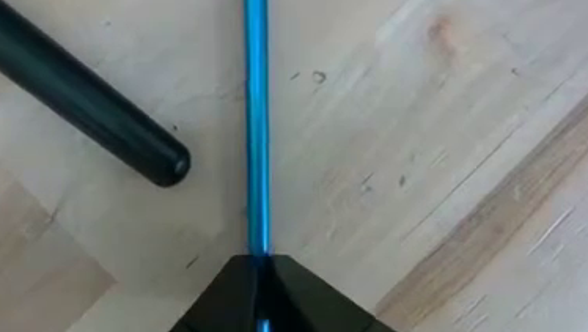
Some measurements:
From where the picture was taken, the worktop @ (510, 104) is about 121 millimetres away.
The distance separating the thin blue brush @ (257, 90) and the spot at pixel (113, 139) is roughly 30 millimetres.
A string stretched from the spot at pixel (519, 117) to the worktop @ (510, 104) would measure 4 millimetres.
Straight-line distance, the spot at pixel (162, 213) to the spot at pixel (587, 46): 100 millimetres.
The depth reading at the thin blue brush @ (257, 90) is 105 millimetres.
